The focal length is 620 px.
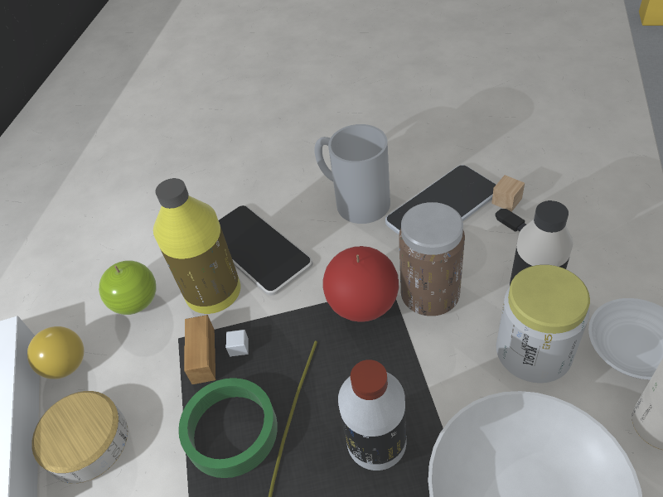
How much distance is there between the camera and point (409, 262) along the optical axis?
62.8cm

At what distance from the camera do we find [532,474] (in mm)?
562

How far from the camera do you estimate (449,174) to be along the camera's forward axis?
820 millimetres

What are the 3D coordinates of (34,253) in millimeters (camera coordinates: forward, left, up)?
(818, 391, -6)

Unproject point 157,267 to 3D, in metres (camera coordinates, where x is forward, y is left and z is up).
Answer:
(0.779, 0.218, -0.023)

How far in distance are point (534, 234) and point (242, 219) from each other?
1.222 ft

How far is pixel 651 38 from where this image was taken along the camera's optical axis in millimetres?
2338

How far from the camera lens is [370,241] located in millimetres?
769

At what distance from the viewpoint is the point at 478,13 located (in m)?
1.085

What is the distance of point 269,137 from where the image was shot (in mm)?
923

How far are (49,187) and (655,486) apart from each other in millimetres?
835

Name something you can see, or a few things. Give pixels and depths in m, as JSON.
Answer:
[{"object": "phone", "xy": [263, 251], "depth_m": 0.766}, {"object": "bottle", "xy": [195, 249], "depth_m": 0.640}, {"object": "block", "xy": [200, 349], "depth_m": 0.653}, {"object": "mug", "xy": [358, 177], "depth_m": 0.729}]

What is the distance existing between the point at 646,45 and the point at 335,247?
2.080 meters

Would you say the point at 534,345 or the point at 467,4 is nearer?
the point at 534,345

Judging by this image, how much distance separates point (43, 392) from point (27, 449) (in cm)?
8.0

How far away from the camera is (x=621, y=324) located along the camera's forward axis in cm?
65.2

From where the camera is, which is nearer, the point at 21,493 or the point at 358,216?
the point at 21,493

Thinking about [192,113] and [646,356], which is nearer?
[646,356]
